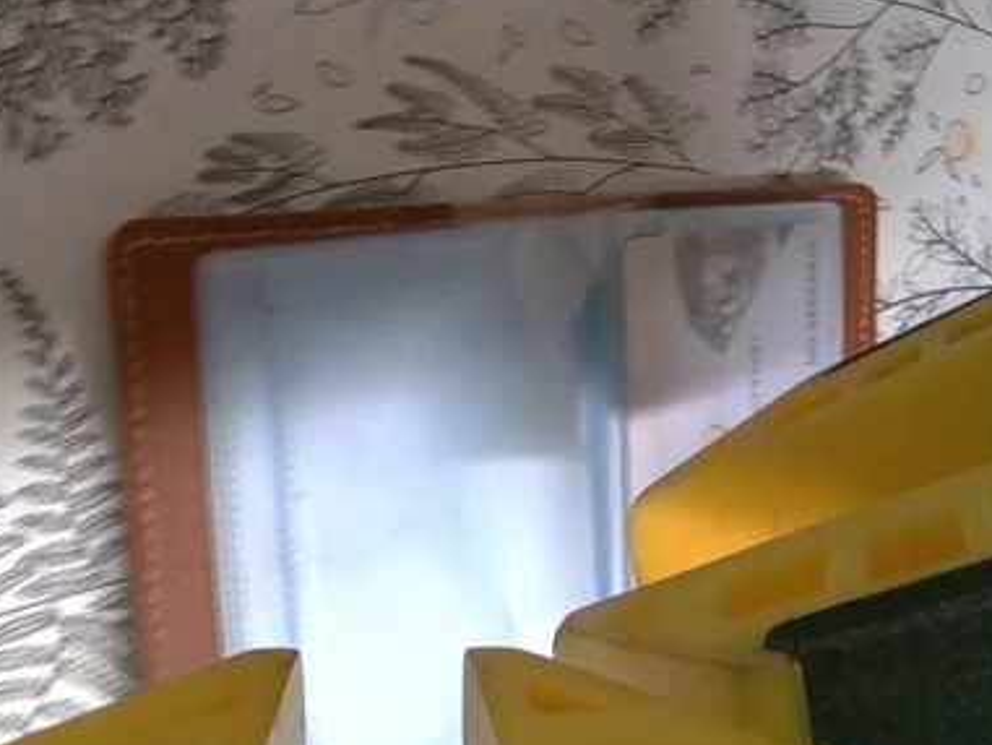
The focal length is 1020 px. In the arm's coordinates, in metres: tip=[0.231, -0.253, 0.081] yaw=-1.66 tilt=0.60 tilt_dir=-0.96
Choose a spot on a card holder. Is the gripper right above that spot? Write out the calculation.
Card holder: pixel (305, 451)
Where the gripper would land: (178, 525)
Gap right in the picture: about 0.020 m
Gap up in the picture: about 0.009 m
Picture right, in the arm's axes = (cos(yaw), sin(yaw)) = (cos(-1.66), sin(-1.66)) = (-0.089, -0.996)
Picture up, in the arm's axes = (-sin(yaw), cos(yaw)) = (0.996, -0.089)
Move = gap right * picture right + gap up * picture up = 0.020 * (-0.089, -0.996) + 0.009 * (0.996, -0.089) = (0.007, -0.021) m
Target = tip + move = (0.231, -0.253) + (0.007, -0.021) = (0.238, -0.274) m
Distance to move = sqrt(0.007^2 + (-0.021)^2) = 0.022 m
Lined up (within 0.02 m)? 0.022 >= 0.02, so no
